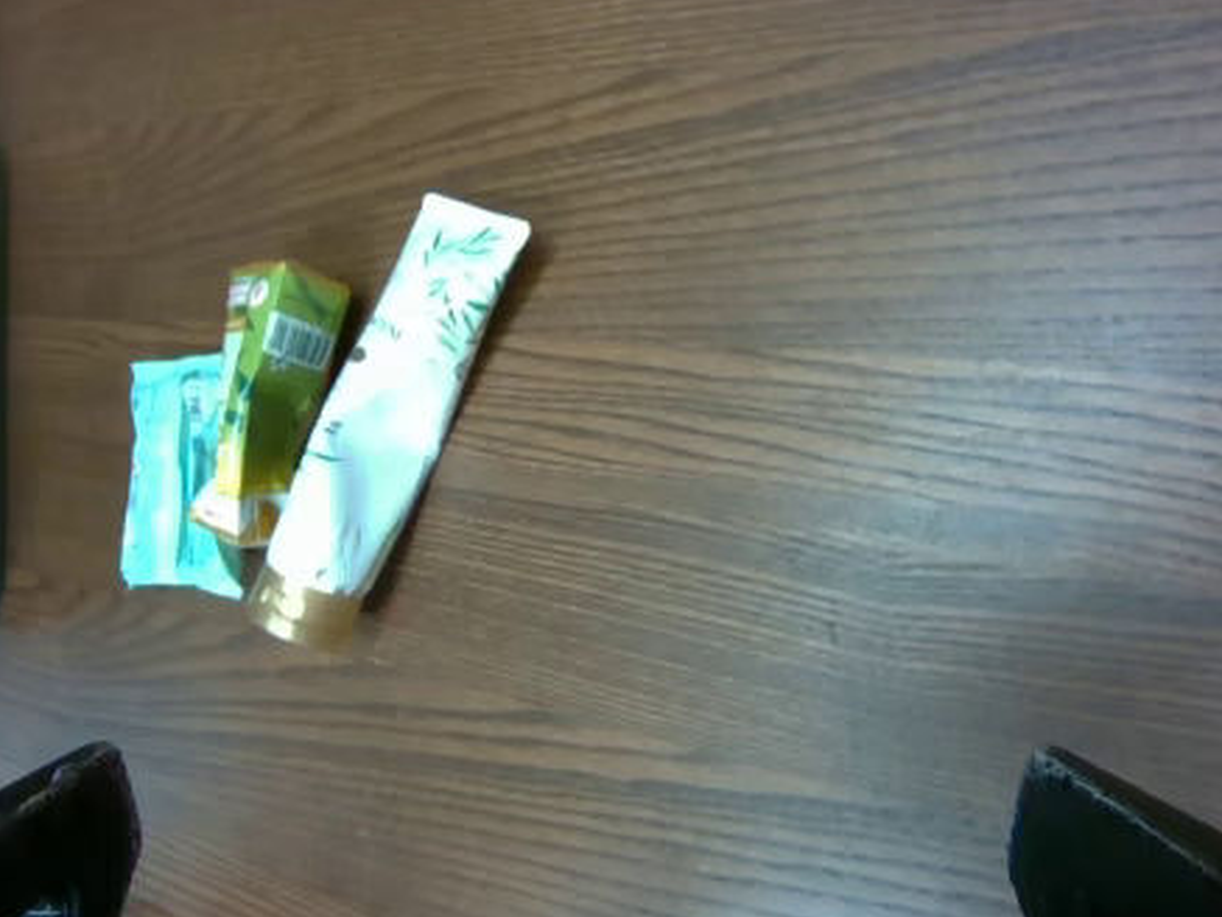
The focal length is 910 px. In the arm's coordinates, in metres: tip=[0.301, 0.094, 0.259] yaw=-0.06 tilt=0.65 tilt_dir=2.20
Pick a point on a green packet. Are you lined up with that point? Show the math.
Green packet: at (292, 300)
Going straight down, the gripper lands at: (886, 597)
Error right in the image ≈ -0.255 m
Error up in the image ≈ 0.129 m
Image right, in the arm's axes = (cos(yaw), sin(yaw)) = (cos(-0.06), sin(-0.06)) = (0.998, -0.060)
Image up, in the arm's axes = (-sin(yaw), cos(yaw)) = (0.060, 0.998)
Move = error right × image right + error up × image up = -0.255 × (0.998, -0.060) + 0.129 × (0.060, 0.998) = (-0.247, 0.144) m
New position = tip + move = (0.301, 0.094) + (-0.247, 0.144) = (0.054, 0.238) m
Length of the move = √((-0.247)² + 0.144²) = 0.286 m
Lined up (within 0.02 m)? 0.286 ≥ 0.02, so no
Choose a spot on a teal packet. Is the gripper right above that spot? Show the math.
Teal packet: at (174, 554)
Going straight down, the gripper lands at: (886, 597)
Error right in the image ≈ -0.345 m
Error up in the image ≈ 0.008 m
Image right, in the arm's axes = (cos(yaw), sin(yaw)) = (cos(-0.06), sin(-0.06)) = (0.998, -0.060)
Image up, in the arm's axes = (-sin(yaw), cos(yaw)) = (0.060, 0.998)
Move = error right × image right + error up × image up = -0.345 × (0.998, -0.060) + 0.008 × (0.060, 0.998) = (-0.344, 0.029) m
New position = tip + move = (0.301, 0.094) + (-0.344, 0.029) = (-0.043, 0.123) m
Length of the move = √((-0.344)² + 0.029²) = 0.345 m
Lined up (within 0.02 m)? 0.345 ≥ 0.02, so no
